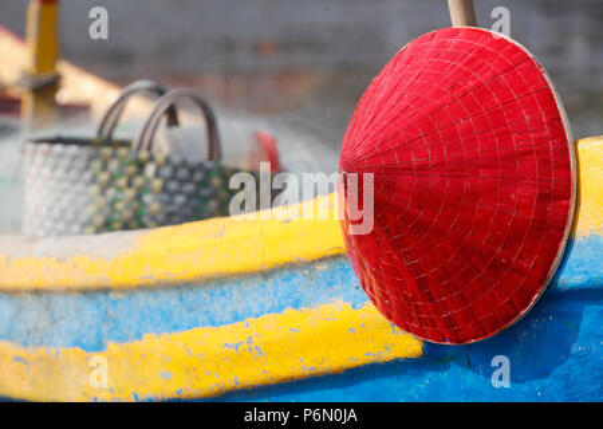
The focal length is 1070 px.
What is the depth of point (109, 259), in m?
1.707
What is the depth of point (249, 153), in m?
2.250
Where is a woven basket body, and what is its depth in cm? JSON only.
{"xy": [122, 178], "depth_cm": 179.3}
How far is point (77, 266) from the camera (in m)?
1.735
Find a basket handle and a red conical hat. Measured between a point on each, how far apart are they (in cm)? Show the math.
Basket handle: pixel (169, 105), depth ~ 190.3 cm
Red conical hat: pixel (460, 185), depth ~ 132.5 cm
Difference across the image ~ 45.9 cm
Depth difference = 190.3 - 132.5 = 57.8 cm
Distance = sqrt(difference across the image**2 + depth difference**2) = sqrt(45.9**2 + 57.8**2) = 73.8 cm
